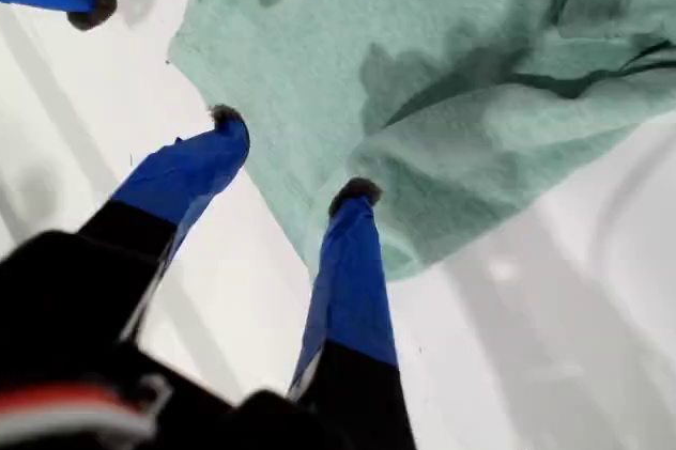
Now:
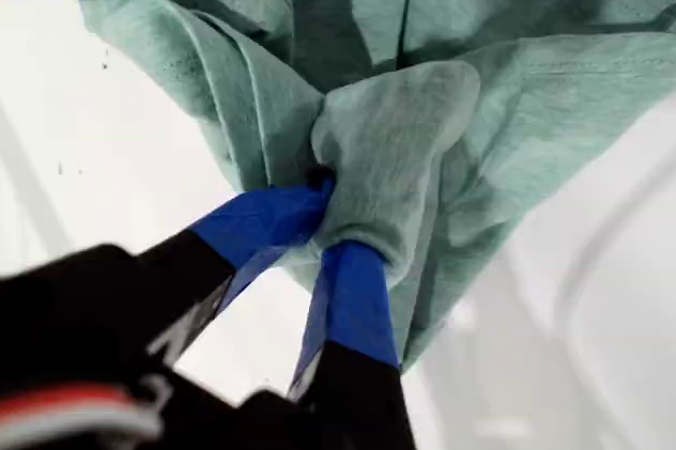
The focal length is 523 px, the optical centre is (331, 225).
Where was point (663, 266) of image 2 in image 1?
out of view
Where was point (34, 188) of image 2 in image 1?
[107, 176]
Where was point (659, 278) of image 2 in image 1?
out of view
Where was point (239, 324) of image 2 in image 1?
[302, 283]
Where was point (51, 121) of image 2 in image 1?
[122, 110]
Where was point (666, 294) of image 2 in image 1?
out of view
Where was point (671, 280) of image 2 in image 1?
out of view
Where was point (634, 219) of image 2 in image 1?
out of view
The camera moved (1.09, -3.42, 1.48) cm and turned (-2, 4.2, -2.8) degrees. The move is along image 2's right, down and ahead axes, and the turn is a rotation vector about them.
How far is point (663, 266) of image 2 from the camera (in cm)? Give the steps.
Same point in image 1: out of view, so can't triangulate
Estimated depth ≈ 18.6 cm
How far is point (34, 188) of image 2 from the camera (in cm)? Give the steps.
Same point in image 1: (107, 176)
Lens distortion: small
Without the rotation = (107, 176) rotated by (2, -4.2, 2.8) degrees = (62, 143)
Disparity in y = 143 - 188 = -45 px
Pixels from centre = 143 - 225 = -82 px
Depth = (focal length × move down - pixels from centre × move ahead) / disparity = (523 × (-3.42) - (-82) × 1.48) / (-45) = (-1788.66 - (-121.36)) / (-45) = -1667.3 / (-45) = 37.1 cm
